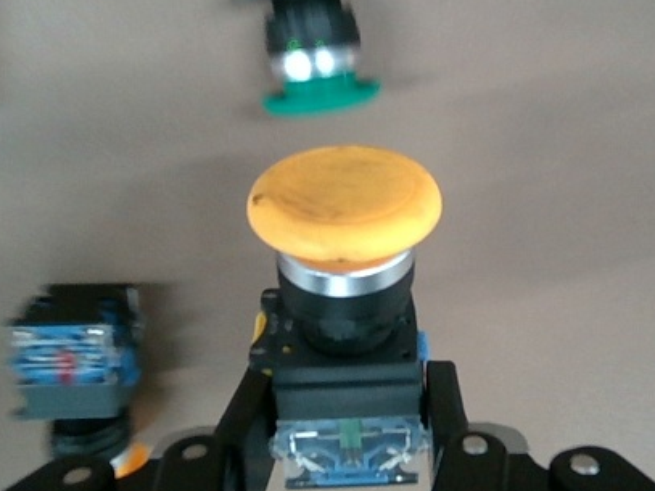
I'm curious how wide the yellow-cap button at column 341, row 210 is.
Around 3.9 centimeters across.
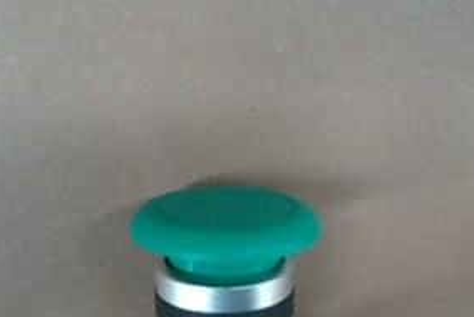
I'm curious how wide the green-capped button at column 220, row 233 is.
Around 3.7 centimeters across.
